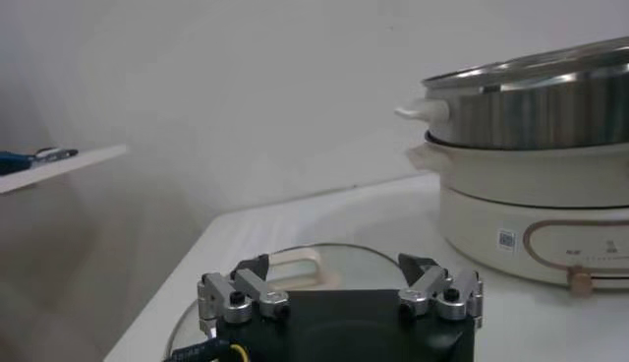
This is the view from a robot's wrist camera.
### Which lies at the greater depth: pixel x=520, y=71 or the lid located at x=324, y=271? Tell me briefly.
Farther: the lid located at x=324, y=271

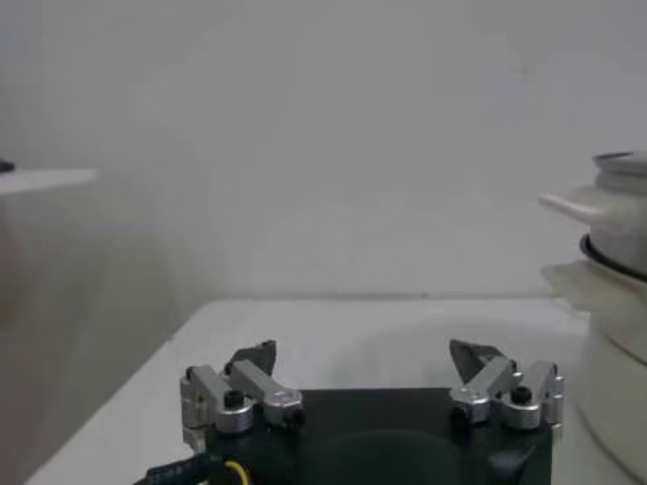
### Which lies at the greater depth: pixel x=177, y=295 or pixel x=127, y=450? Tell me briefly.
Farther: pixel x=177, y=295

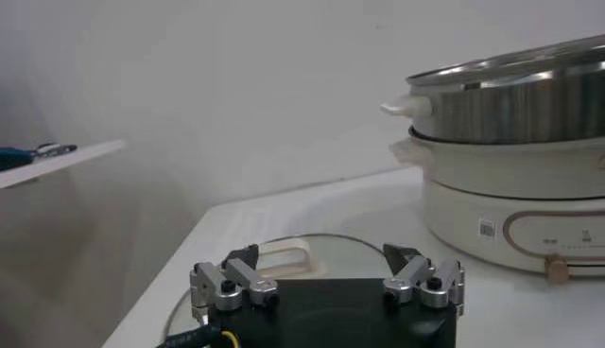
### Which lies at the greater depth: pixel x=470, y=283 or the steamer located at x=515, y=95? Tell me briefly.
Farther: pixel x=470, y=283

